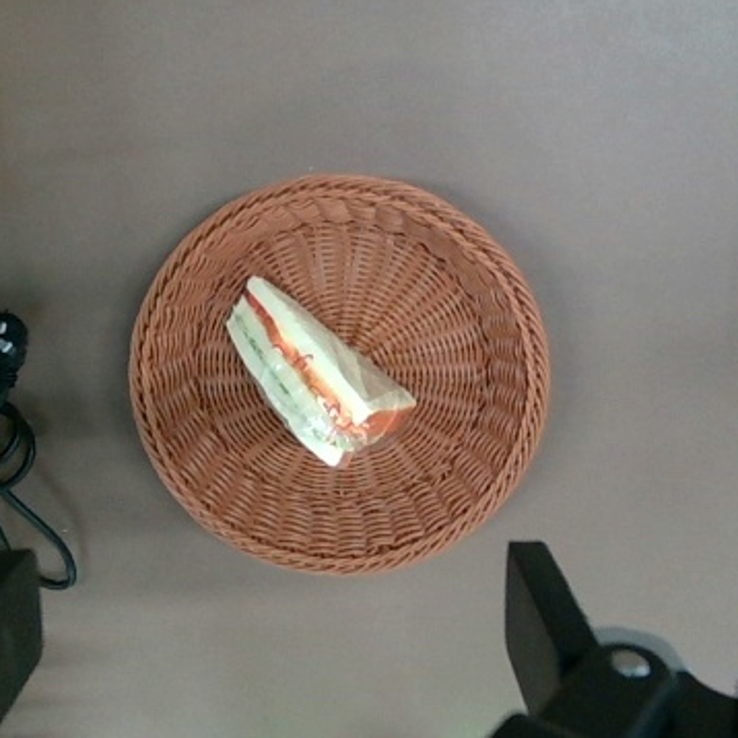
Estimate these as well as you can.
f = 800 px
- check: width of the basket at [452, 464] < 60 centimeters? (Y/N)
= Y
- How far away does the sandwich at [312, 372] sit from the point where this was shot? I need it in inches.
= 20.2
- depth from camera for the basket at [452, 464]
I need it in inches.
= 23.7
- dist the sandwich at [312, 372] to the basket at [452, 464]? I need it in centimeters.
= 15.5
